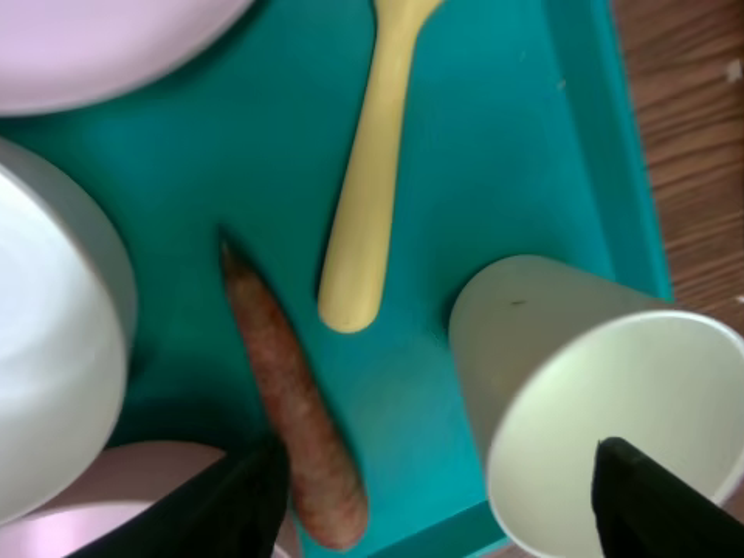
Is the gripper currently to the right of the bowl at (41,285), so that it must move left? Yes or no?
Yes.
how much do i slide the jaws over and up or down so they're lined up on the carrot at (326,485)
Left: 0.042 m, down: 0.076 m.
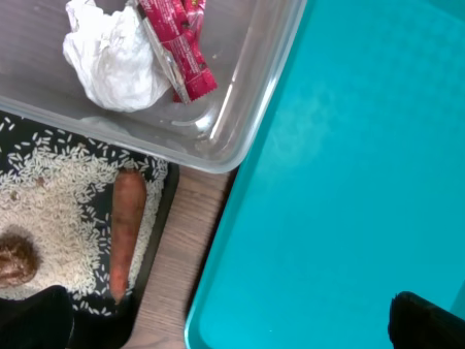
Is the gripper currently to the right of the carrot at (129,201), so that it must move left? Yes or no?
Yes.
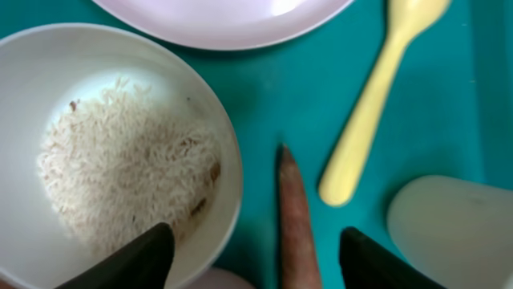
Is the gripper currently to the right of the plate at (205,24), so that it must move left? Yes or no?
Yes.
